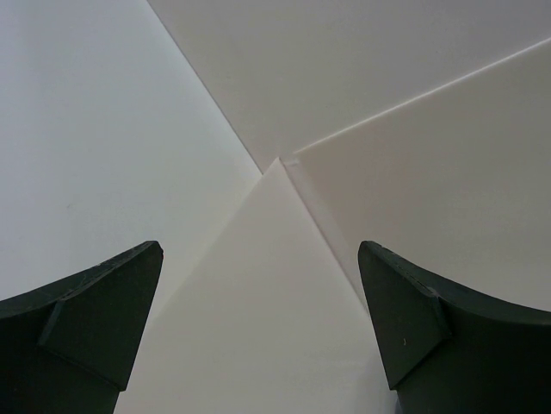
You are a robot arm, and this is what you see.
From where the camera is, is pixel (318, 220) the more distant one compared to pixel (280, 303)?
1. No
2. Yes
Answer:
2
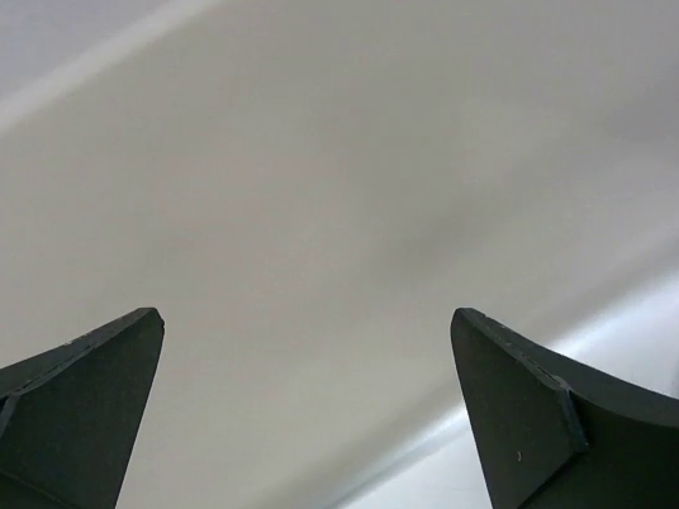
From where the camera is, is pixel (411, 486) the more distant one compared to pixel (196, 448)?
1. Yes
2. No
Answer:
1
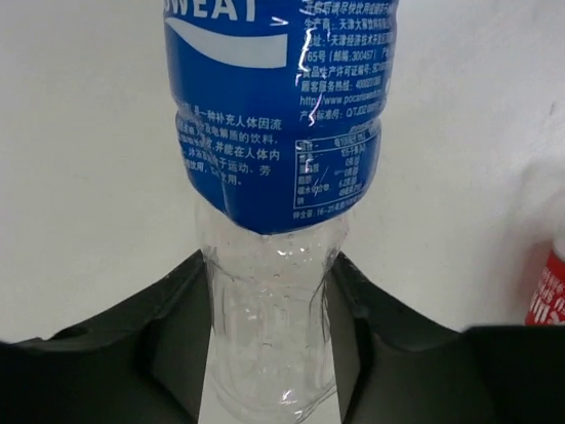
From where the camera is, is pixel (126, 160) the more distant one compared to pixel (415, 70)?
1. No
2. Yes
Answer:
2
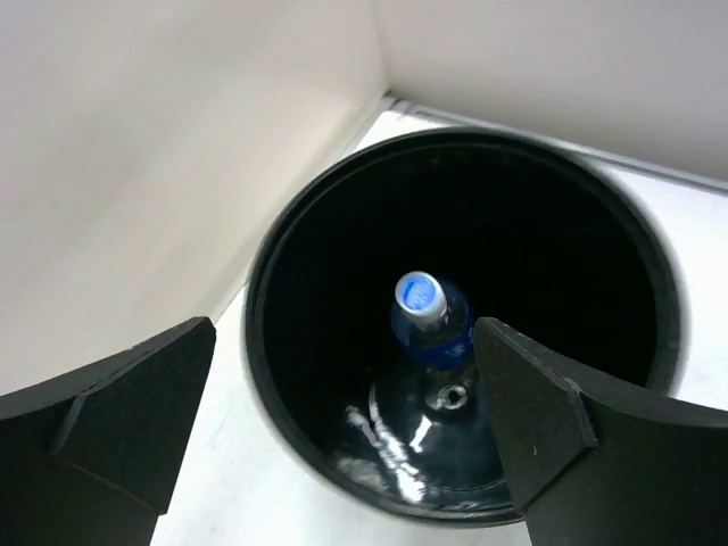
From where the camera is, is pixel (668, 274) the more distant one compared to pixel (564, 87)?
1. No
2. Yes
Answer:
1
